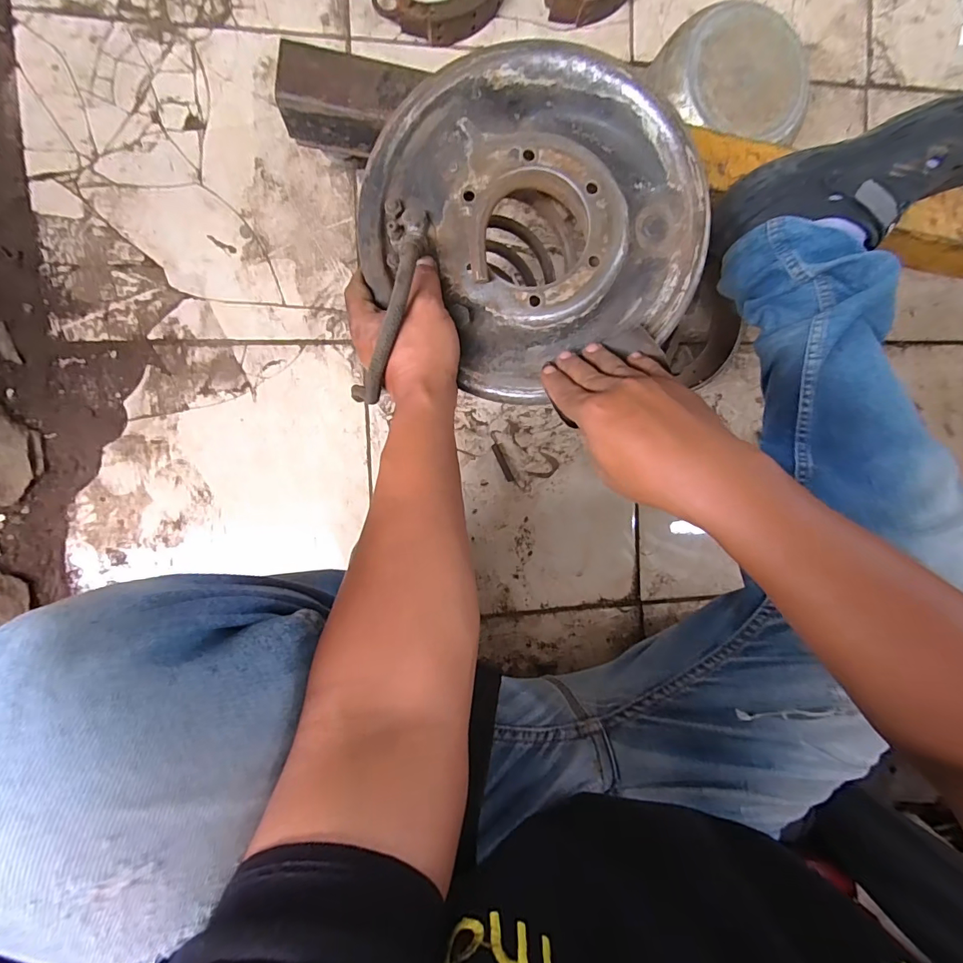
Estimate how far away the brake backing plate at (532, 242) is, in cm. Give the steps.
Edges: (539, 38), (539, 404)
Actual size ~ 28.7 cm
Apparent size = 404 - 38 = 366 px
Focal length ~ 450 px
Distance from the camera = focal length * actual size / apparent size = 450 * 28.7 / 366 = 35.3 cm
